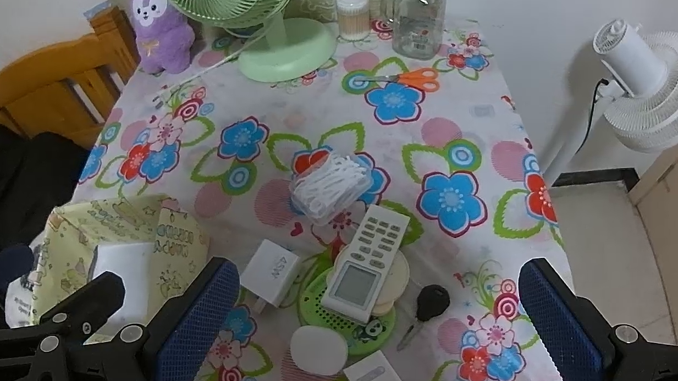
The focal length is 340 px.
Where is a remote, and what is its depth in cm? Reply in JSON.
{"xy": [367, 263], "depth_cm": 30.2}
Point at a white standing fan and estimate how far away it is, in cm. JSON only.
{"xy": [650, 84], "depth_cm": 49.8}
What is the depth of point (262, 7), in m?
0.381
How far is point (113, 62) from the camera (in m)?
0.559
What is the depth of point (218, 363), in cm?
27.2
